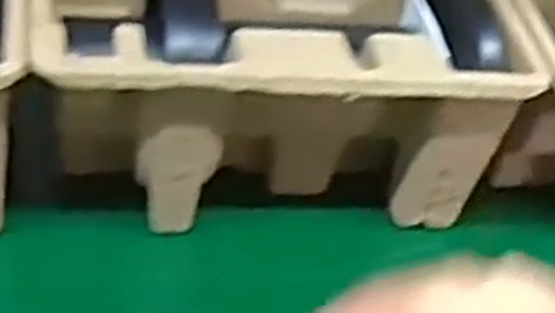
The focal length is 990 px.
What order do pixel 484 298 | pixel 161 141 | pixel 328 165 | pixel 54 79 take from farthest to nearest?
pixel 328 165, pixel 161 141, pixel 54 79, pixel 484 298

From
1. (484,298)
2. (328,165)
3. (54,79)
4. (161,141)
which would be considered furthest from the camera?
(328,165)

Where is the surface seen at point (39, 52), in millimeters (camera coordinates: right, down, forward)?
(-94, -41, 395)

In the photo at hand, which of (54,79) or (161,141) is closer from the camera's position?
(54,79)

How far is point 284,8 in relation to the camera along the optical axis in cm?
50.7

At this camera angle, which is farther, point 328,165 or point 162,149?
point 328,165

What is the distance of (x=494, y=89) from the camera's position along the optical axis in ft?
1.442

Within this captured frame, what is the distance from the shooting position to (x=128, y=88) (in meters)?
0.407

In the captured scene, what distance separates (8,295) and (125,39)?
13.4 centimetres

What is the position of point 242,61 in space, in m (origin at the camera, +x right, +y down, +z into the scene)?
(-0.014, -0.039, 0.412)

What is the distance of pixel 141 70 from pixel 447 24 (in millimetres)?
157

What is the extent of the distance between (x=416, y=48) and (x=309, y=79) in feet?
0.187

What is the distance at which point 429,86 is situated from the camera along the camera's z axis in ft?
1.411

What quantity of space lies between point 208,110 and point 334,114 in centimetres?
7.7

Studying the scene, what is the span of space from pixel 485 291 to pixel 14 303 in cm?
23.5

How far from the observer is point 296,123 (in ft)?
1.590

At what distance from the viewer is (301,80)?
0.416 meters

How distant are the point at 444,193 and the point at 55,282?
19.3cm

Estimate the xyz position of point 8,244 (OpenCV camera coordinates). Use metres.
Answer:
(-0.126, 0.041, 0.463)

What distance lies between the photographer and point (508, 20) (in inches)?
18.55

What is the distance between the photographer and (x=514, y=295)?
316 mm

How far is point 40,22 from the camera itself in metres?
0.412

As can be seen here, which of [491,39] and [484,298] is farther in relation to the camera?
[491,39]
